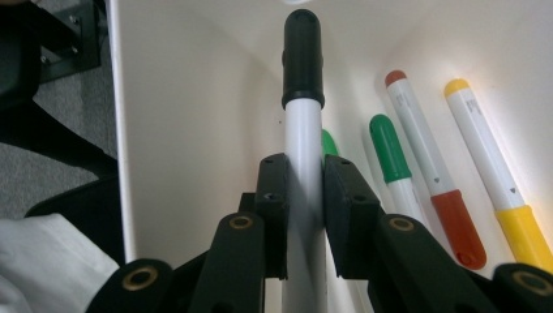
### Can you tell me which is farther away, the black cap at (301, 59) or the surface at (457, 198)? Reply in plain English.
The farther one is the surface at (457, 198).

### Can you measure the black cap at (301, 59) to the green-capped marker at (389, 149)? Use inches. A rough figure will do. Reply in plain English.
Estimated: 4 inches.

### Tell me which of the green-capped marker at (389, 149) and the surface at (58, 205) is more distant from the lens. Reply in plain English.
The surface at (58, 205) is deeper.

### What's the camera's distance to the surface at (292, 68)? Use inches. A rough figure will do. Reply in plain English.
Maybe 5 inches.

